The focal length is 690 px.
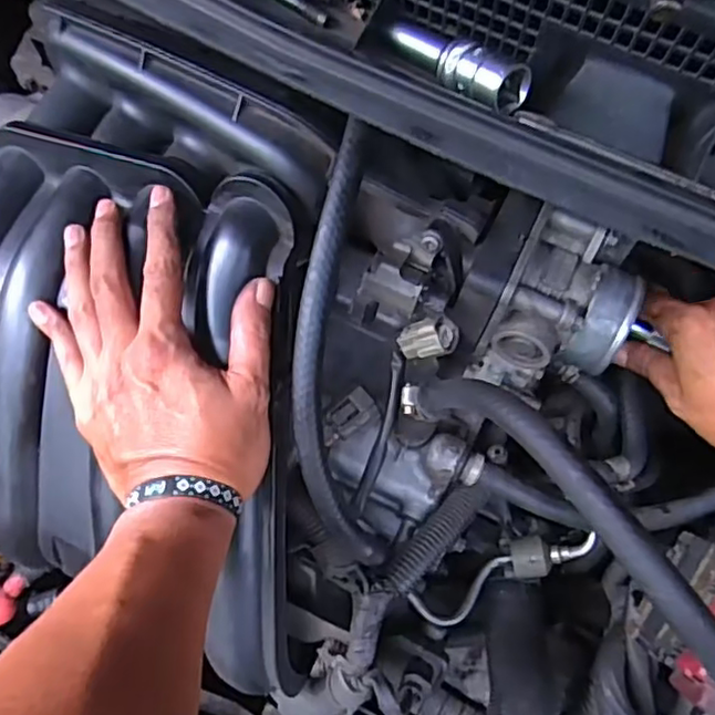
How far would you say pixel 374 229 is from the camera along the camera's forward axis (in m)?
0.41

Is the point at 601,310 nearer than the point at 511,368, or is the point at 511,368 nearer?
the point at 601,310

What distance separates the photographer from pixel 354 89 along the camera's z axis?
0.27 meters

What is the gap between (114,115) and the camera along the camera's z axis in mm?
412

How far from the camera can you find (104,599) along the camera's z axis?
241 millimetres

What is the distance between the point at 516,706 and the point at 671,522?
0.15m

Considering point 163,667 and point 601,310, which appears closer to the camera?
point 163,667

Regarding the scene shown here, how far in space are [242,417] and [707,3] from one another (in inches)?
9.87

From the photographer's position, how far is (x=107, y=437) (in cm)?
34.6

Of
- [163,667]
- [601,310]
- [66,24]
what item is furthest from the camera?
[66,24]

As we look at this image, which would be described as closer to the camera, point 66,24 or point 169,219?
point 169,219

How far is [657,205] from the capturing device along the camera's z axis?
0.25m

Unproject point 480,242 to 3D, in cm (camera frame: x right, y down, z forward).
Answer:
(6.6, -6.1, 36.6)

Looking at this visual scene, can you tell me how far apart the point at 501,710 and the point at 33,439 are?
33.1 cm

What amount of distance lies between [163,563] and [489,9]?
0.26 m

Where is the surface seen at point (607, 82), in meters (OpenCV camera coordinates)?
(0.105, -0.115, 0.289)

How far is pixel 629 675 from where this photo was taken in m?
0.42

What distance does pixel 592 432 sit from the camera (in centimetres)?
49.3

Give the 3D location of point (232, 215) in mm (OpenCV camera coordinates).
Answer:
(-67, -76, 370)

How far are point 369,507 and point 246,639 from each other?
113 mm

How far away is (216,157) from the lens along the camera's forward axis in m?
0.39

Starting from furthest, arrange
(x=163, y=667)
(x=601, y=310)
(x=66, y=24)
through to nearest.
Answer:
(x=66, y=24) → (x=601, y=310) → (x=163, y=667)

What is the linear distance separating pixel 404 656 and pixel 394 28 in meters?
0.38
